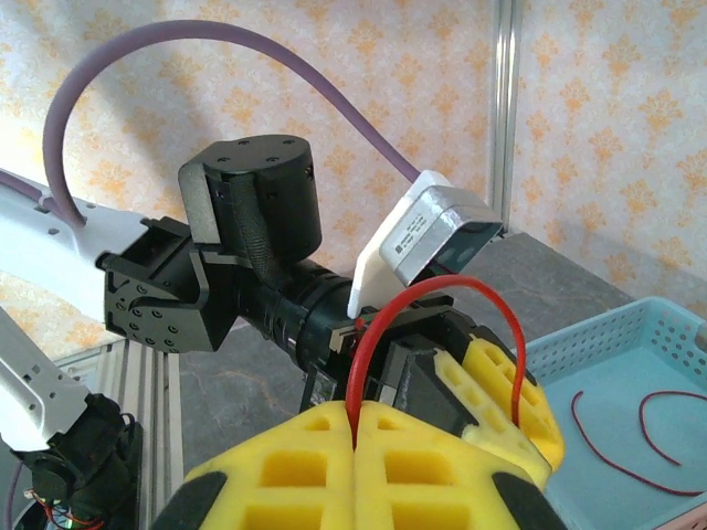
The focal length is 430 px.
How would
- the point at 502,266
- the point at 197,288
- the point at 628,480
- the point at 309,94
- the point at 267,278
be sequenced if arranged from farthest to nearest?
the point at 502,266, the point at 309,94, the point at 628,480, the point at 197,288, the point at 267,278

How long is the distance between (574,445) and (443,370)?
40.1cm

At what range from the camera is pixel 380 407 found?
0.087 m

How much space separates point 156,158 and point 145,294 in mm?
469

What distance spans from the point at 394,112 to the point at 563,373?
49.6 centimetres

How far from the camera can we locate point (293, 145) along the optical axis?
0.741 feet

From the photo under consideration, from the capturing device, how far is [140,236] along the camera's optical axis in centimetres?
26.9

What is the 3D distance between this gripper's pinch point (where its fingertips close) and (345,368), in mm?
107

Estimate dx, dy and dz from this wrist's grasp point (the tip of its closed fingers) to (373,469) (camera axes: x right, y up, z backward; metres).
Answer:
(0.002, 0.004, 0.029)

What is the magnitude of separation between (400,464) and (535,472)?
11.4 centimetres

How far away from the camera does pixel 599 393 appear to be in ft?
1.760

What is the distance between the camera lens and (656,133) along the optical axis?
0.574 metres

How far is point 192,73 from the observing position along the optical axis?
24.13 inches

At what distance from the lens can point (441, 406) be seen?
0.553ft

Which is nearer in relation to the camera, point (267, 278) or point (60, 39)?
point (267, 278)

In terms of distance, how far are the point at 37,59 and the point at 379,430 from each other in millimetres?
680

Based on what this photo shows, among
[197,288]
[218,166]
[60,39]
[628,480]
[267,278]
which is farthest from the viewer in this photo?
[60,39]

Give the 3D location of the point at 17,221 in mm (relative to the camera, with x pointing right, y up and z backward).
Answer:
(-206, 24, -258)

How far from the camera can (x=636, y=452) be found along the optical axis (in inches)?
18.42

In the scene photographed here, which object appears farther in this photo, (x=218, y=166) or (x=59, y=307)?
(x=59, y=307)

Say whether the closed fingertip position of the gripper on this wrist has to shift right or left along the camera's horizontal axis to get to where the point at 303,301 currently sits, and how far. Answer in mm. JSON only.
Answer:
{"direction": "left", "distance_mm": 31}

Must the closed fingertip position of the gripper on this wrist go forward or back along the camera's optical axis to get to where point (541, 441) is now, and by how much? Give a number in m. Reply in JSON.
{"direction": "forward", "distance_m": 0.091}

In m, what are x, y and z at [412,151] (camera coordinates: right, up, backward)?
(0.102, 0.204, -0.805)

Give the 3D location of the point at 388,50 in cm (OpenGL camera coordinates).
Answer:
(4.9, 34.5, -70.1)

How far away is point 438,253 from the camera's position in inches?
7.20

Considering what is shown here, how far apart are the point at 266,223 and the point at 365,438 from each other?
0.512 feet

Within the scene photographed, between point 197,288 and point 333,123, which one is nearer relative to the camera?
point 197,288
